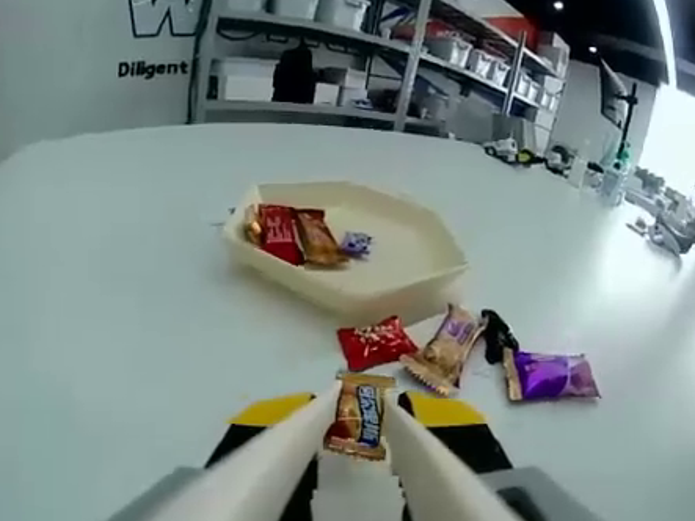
camera range to the point at (317, 325) - 8.4 in
camera range to the point at (460, 369) - 7.0 in
camera range to the point at (443, 69) - 103.5 in
camera range to the point at (458, 189) - 22.6 in
camera range to the point at (385, 43) - 74.2 in
camera range to the point at (446, 187) - 22.3 in
